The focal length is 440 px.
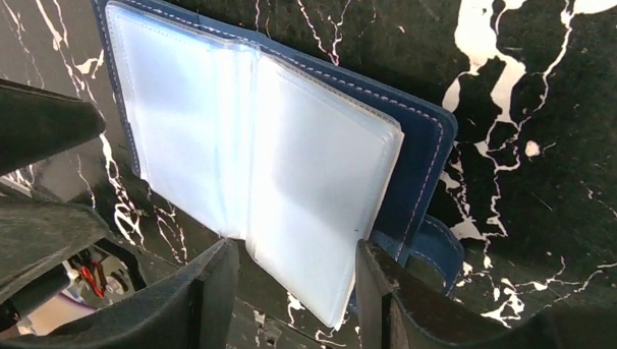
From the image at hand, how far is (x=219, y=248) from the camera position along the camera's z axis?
0.13 meters

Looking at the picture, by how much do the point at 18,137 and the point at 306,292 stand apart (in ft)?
0.44

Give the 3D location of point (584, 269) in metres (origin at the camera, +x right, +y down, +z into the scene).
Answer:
(0.087, 0.030, 0.134)

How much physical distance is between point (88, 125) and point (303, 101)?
9.9cm

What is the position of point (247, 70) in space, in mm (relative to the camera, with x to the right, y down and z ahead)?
(-21, -36, 157)

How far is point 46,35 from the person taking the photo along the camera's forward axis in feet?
0.77

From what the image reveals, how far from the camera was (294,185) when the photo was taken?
0.17m

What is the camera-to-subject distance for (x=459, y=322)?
74 mm

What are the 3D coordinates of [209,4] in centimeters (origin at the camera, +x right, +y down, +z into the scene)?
(-3.6, -6.2, 16.4)

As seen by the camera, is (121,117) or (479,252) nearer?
(479,252)

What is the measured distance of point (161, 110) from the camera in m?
0.20

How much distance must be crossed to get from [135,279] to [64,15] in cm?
19.7

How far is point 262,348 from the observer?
0.28 m

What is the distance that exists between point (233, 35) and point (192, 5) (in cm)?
2.5

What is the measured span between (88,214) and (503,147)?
13.0cm

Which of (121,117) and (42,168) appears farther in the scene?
(42,168)

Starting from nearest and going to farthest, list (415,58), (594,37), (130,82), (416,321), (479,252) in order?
(416,321) → (594,37) → (415,58) → (479,252) → (130,82)

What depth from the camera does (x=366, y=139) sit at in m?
0.14

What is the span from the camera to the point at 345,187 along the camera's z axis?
14.9 centimetres

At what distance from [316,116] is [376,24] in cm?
3.4

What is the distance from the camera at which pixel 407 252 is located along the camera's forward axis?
0.15 meters

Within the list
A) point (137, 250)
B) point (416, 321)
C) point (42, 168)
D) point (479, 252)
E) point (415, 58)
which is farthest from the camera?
point (42, 168)
